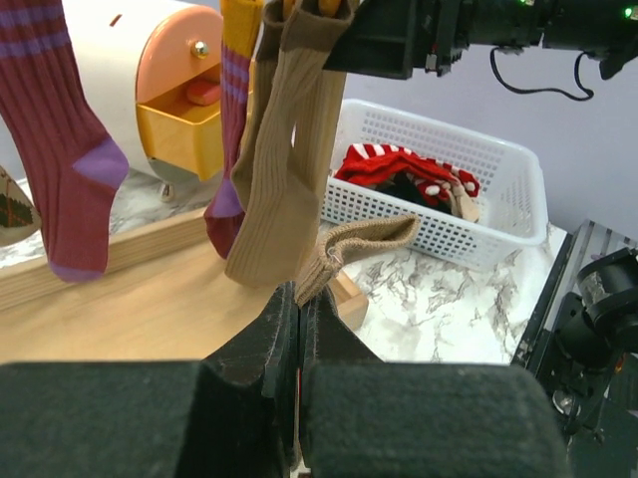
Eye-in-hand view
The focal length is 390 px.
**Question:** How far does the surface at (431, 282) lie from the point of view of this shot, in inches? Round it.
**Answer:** Somewhere near 22in.

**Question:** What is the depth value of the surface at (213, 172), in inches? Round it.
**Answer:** I'd say 20in.

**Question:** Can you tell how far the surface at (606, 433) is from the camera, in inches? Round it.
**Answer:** That's 17in.

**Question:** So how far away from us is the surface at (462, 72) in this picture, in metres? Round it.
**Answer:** Looks like 0.70m.

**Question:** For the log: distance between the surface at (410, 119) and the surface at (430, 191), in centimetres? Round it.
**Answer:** Looks like 16cm.

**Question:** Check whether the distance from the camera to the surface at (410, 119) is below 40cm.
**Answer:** No

